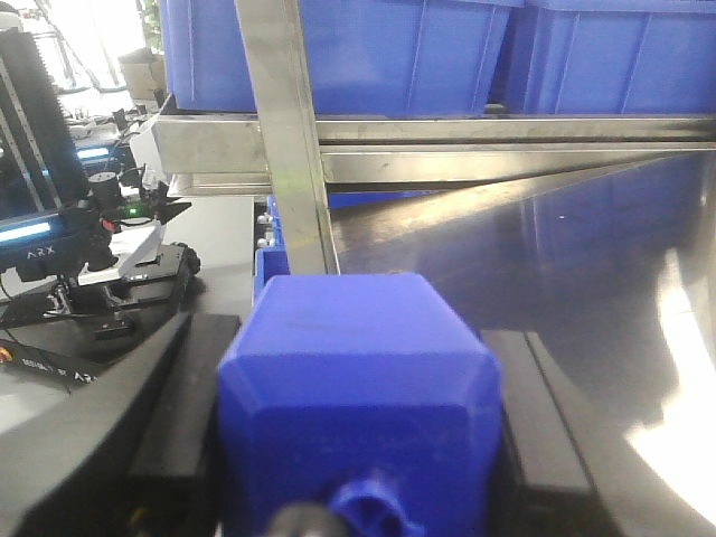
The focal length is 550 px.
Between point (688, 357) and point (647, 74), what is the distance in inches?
18.66

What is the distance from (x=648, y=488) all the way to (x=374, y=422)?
3.4 centimetres

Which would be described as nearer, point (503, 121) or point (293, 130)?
point (293, 130)

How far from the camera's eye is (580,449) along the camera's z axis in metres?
0.076

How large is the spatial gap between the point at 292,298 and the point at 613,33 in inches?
29.47

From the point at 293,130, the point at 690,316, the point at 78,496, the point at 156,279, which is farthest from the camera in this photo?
the point at 156,279

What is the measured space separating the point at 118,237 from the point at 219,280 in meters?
0.578

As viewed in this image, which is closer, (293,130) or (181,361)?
(181,361)

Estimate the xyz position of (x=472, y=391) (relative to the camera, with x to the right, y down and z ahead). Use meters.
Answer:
(0.018, 0.020, 0.076)

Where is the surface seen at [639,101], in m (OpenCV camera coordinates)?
(0.401, -0.194, 0.759)

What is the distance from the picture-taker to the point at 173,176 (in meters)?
0.705

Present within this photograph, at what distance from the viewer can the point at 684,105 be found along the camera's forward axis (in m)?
0.767

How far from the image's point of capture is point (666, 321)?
1.479ft

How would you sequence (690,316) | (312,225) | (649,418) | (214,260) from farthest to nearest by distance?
(214,260), (312,225), (690,316), (649,418)

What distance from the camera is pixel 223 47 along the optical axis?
0.654m

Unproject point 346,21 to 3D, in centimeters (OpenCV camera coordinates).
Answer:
(0.3, -27.5, 69.0)

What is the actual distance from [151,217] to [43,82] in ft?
1.276

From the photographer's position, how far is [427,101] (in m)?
0.765

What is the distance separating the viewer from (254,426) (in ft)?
0.245

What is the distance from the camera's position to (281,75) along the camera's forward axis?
23.23 inches

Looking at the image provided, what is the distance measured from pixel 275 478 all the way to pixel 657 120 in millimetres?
819

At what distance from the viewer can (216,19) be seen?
0.640m

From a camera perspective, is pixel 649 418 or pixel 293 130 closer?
pixel 649 418
